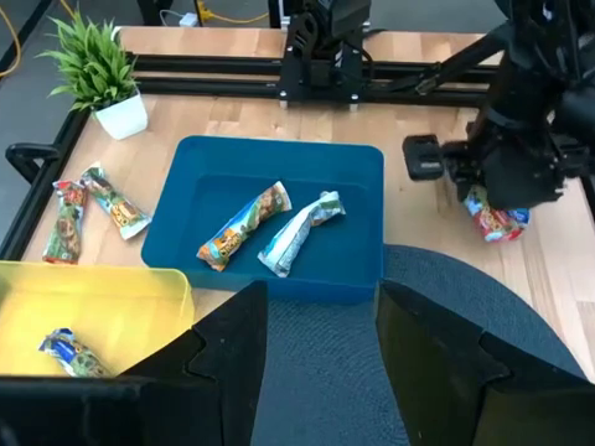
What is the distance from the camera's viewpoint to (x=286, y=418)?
0.40 meters

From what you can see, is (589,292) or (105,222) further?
(105,222)

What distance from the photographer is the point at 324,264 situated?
1.586 feet

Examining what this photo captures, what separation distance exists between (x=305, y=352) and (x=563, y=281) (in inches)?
12.09

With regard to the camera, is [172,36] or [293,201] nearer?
[293,201]

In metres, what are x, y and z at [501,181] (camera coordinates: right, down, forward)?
(0.193, -0.039, 0.393)

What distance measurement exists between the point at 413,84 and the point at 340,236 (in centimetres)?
26.7

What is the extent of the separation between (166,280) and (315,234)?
18.7cm

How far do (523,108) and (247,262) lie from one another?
32.1 cm

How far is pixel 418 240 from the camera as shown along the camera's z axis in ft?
1.65

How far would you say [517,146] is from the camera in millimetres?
387

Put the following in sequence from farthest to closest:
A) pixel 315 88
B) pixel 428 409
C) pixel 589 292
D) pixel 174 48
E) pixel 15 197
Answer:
pixel 15 197, pixel 174 48, pixel 315 88, pixel 589 292, pixel 428 409

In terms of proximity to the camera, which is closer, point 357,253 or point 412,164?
point 412,164

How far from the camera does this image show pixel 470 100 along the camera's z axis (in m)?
0.61

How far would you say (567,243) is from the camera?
50.1cm

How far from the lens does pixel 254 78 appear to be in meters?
0.65

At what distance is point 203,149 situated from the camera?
1.703 ft

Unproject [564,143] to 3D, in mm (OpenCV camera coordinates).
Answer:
(223, -67, 348)

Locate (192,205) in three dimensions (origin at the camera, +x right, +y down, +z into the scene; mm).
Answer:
(-140, -24, 528)

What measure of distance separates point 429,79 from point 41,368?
24.25 inches

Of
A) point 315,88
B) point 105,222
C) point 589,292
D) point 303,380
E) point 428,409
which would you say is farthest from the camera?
point 315,88

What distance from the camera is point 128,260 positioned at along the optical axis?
488 millimetres

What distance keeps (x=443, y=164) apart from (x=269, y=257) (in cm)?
21.4
